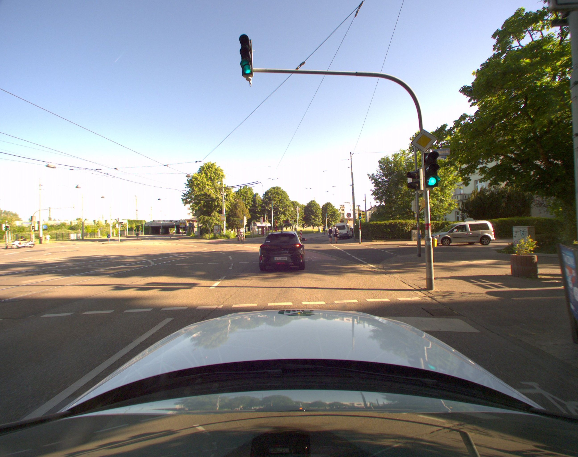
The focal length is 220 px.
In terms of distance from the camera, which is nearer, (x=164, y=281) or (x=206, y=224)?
(x=164, y=281)

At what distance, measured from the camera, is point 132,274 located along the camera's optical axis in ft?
25.4

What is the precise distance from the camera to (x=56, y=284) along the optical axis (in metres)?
6.55

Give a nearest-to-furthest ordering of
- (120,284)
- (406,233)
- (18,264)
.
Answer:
(120,284), (18,264), (406,233)

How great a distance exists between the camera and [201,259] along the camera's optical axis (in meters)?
11.2

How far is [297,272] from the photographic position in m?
7.42

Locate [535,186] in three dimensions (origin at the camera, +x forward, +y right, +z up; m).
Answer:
(9.42, 10.57, 1.76)

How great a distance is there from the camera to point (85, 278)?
7.32 meters

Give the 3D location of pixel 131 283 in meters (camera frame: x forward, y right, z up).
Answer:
(6.27, -4.68, -1.62)

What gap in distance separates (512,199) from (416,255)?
2465cm

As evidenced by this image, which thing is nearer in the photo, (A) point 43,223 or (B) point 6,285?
(B) point 6,285

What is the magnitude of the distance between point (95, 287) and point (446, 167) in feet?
50.2

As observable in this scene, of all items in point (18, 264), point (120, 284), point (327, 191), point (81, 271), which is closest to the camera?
point (120, 284)

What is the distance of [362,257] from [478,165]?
7.94 m

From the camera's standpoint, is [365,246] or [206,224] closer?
[365,246]

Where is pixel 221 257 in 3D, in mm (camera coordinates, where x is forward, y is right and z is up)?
(11887, -3907, -1654)

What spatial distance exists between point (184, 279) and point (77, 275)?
4625 mm

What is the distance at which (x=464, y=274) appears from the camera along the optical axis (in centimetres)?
650

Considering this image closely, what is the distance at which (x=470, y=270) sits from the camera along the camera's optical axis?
696 cm

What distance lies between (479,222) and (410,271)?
45.5 ft

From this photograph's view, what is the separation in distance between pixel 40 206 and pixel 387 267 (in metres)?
52.6

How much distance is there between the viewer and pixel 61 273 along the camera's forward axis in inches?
330

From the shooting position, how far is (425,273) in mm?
6806
